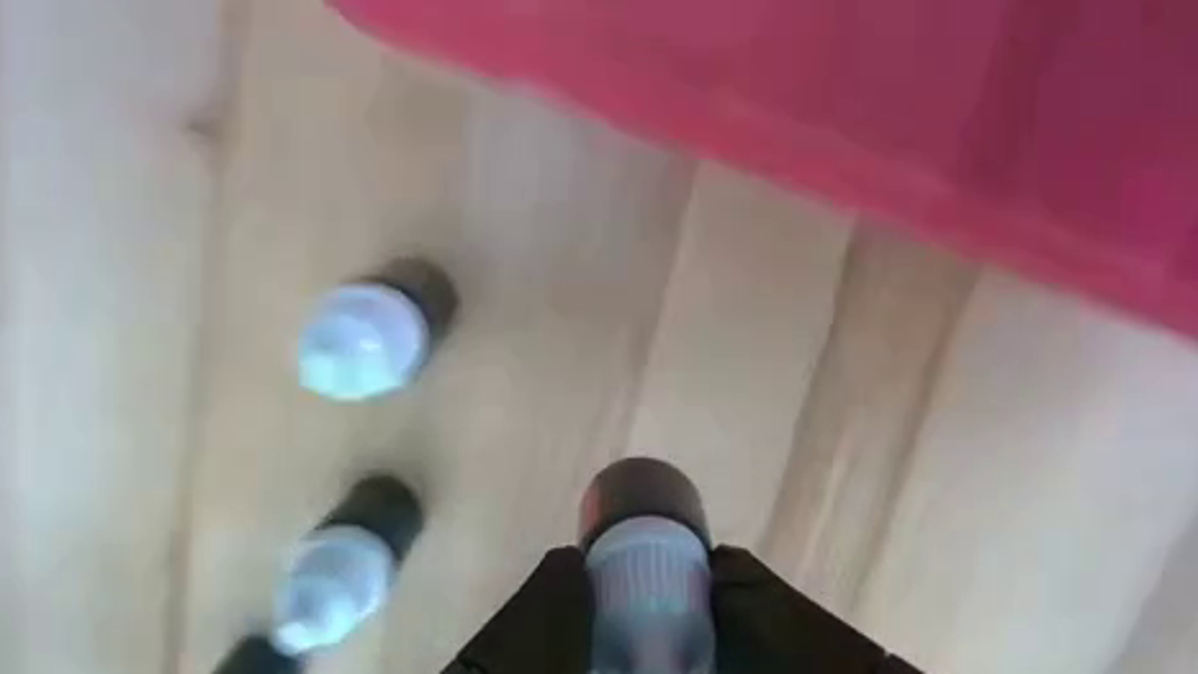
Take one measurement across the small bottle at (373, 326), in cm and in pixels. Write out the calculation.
Actual span ≈ 1.9 cm
Endpoints: (353, 282), (400, 387)
Apparent span = √((400 − 353)² + (387 − 282)²) = 115 px
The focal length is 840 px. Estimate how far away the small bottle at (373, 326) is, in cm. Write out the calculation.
Distance from the camera = focal length × actual span / apparent span = 840 × 1.9 / 115 = 13.9 cm
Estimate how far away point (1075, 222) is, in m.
0.148
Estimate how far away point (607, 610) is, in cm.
9.3
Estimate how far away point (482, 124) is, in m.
0.153
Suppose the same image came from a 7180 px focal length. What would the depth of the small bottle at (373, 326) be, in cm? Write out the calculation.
Distance from the camera = focal length × actual span / apparent span = 7180 × 1.9 / 115 = 118.6 cm
